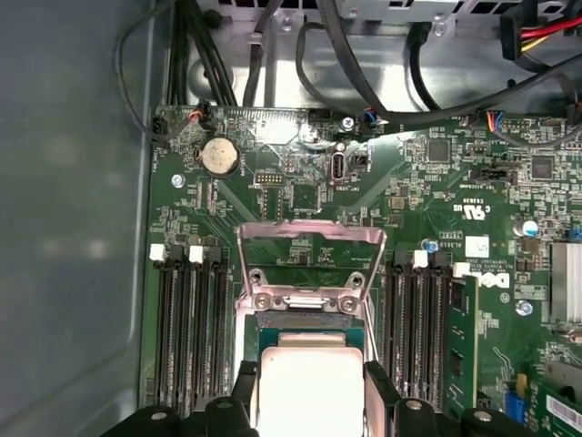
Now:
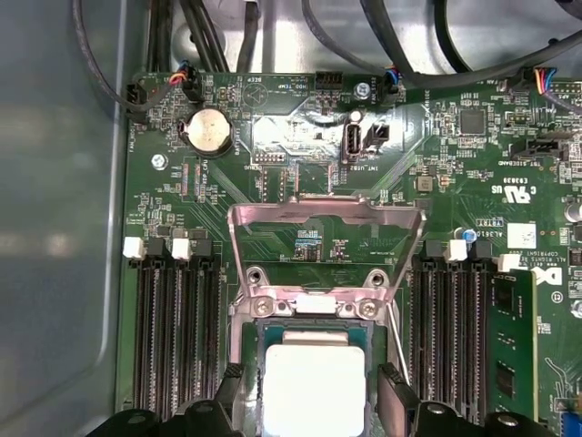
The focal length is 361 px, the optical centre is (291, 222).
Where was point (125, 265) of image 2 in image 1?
[149, 265]
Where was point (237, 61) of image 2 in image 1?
[243, 94]
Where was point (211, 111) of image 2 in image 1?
[221, 140]
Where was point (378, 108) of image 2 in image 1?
[361, 138]
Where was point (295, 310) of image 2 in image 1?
[288, 305]
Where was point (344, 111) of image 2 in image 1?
[332, 140]
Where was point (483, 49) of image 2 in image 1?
[450, 88]
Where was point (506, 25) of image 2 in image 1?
[471, 68]
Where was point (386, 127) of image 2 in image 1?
[366, 157]
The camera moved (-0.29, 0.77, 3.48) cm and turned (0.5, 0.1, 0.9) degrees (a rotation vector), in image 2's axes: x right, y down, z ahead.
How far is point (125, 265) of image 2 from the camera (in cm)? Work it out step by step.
In image 1: (149, 265)
Lens distortion: small
Without the rotation = (149, 265) rotated by (-0.5, -0.1, -0.9) degrees = (149, 270)
Shift in x = 149 - 125 = 24 px
Pixels from centre = 149 - 291 = -142 px
Depth = (focal length * move right - pixels from centre * move ahead) / shift = (361 * (-0.29) - (-142) * 3.48) / 24 = (-104.69 - (-494.16)) / 24 = 389.47 / 24 = 16.2 cm
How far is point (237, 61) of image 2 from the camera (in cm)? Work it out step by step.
In image 1: (243, 94)
Lens distortion: small
Without the rotation = (243, 94) rotated by (-0.5, -0.1, -0.9) degrees = (241, 98)
Shift in y = 98 - 61 = 37 px
Pixels from centre = 98 - 222 = -124 px
Depth = (focal length * move down - pixels from centre * move ahead) / shift = (361 * 0.77 - (-124) * 3.48) / 37 = (277.97 - (-431.52)) / 37 = 709.49 / 37 = 19.2 cm
